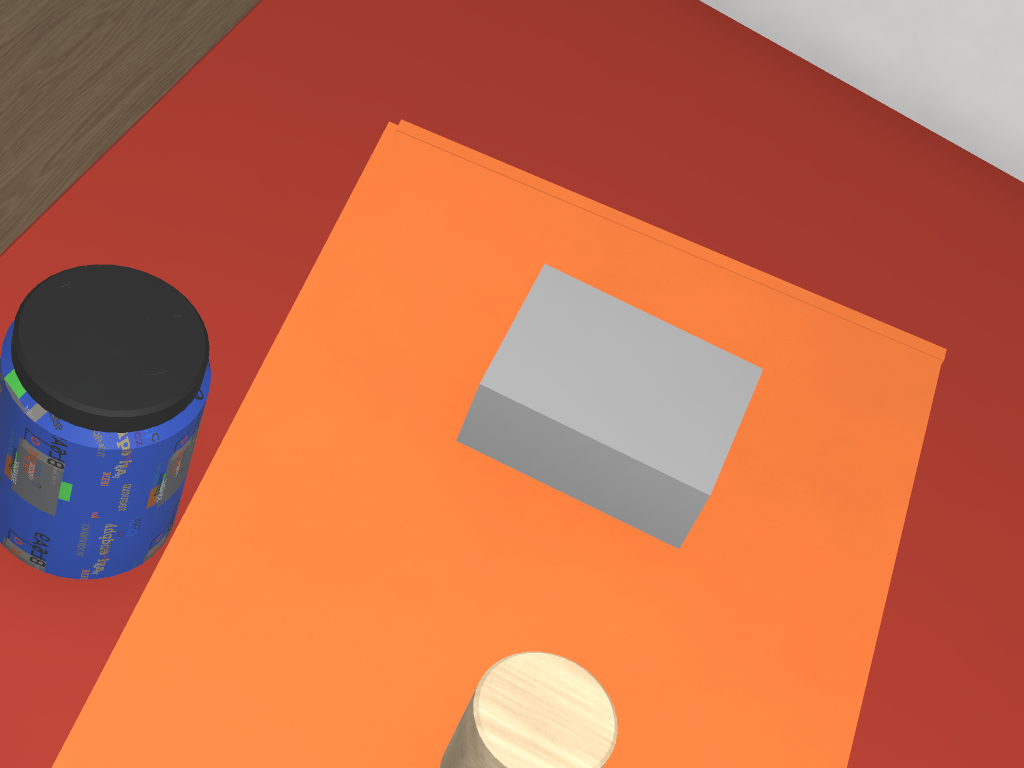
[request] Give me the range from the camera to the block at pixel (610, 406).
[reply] 0.682 meters
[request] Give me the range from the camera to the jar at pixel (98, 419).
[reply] 0.928 meters
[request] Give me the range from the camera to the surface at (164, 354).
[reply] 0.951 meters
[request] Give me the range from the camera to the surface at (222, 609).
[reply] 0.637 meters
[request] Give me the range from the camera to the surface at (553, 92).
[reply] 1.305 meters
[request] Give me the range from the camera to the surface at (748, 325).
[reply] 0.760 meters
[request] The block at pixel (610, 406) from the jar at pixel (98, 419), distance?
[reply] 0.317 meters
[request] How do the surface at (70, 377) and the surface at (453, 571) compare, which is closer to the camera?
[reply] The surface at (453, 571)
